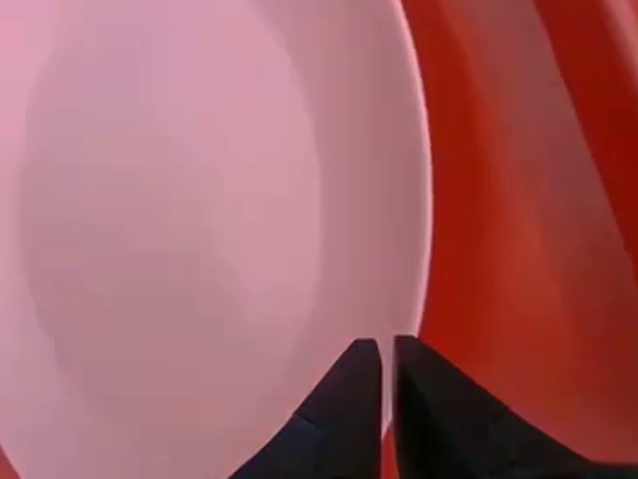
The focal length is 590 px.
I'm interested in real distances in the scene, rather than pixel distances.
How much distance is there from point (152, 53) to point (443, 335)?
128 millimetres

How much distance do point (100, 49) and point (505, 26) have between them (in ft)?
0.448

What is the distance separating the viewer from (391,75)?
5.30 inches

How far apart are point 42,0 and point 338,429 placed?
0.658ft

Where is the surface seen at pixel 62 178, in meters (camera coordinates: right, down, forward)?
(-0.096, -0.023, 0.220)

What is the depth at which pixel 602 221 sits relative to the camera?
0.121 meters

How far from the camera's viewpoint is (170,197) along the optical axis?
0.194 meters

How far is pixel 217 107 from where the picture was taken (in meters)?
0.179

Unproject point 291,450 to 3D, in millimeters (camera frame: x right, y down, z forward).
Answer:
(-3, 23, 63)

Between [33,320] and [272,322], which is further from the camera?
[33,320]

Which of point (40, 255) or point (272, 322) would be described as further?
point (40, 255)

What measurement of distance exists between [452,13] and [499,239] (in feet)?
0.180

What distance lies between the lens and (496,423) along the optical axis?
0.227 ft

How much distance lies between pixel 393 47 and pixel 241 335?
95mm

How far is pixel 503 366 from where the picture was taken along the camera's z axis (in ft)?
0.442

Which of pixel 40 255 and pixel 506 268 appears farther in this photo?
pixel 40 255

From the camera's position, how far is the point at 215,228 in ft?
0.602

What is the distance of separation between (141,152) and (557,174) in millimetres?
134

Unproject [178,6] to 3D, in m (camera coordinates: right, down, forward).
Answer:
(-0.043, -0.071, 0.181)

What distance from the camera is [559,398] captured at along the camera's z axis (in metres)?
0.127

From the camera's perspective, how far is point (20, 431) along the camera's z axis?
214mm

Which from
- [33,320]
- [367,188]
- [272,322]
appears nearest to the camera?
[367,188]

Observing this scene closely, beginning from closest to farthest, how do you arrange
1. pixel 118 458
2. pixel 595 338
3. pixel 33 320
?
pixel 595 338, pixel 118 458, pixel 33 320
